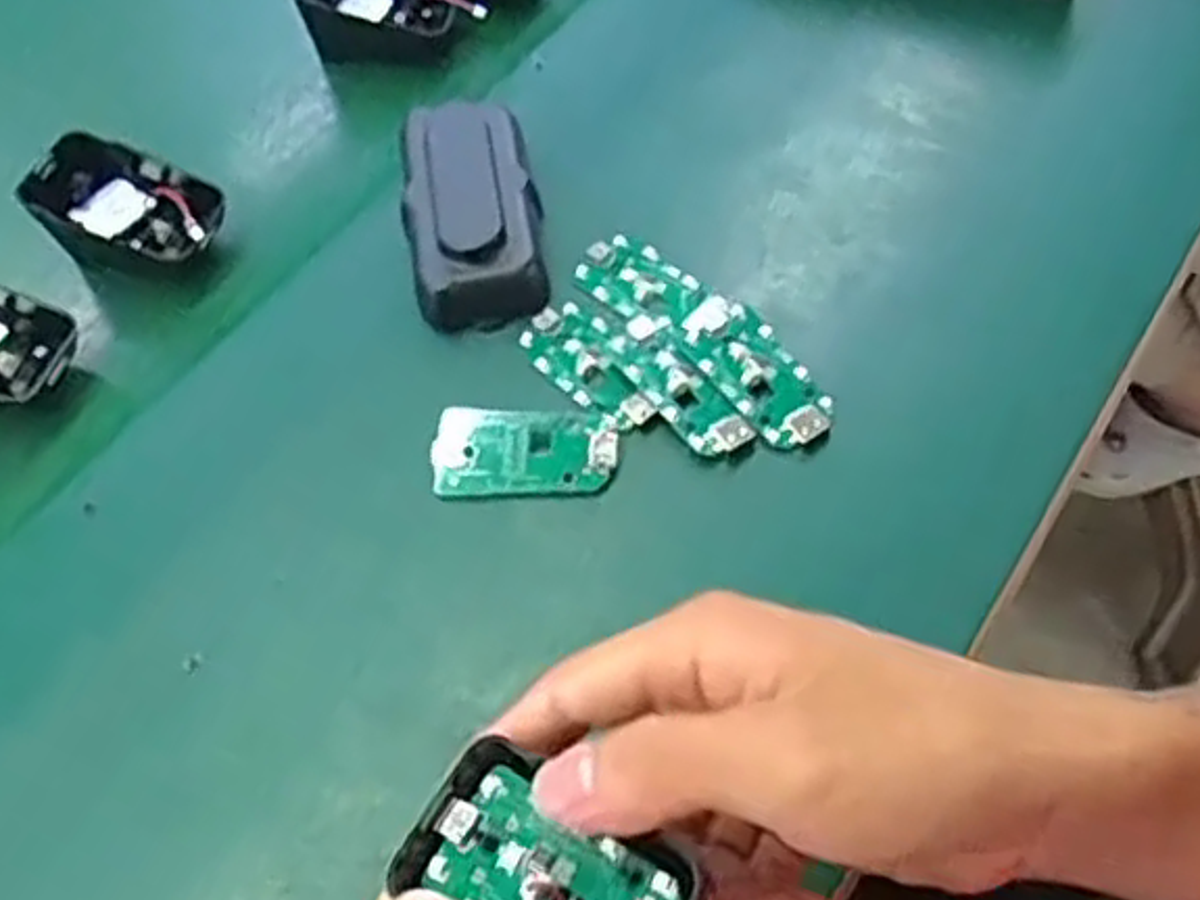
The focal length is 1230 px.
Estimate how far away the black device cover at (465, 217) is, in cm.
48.4
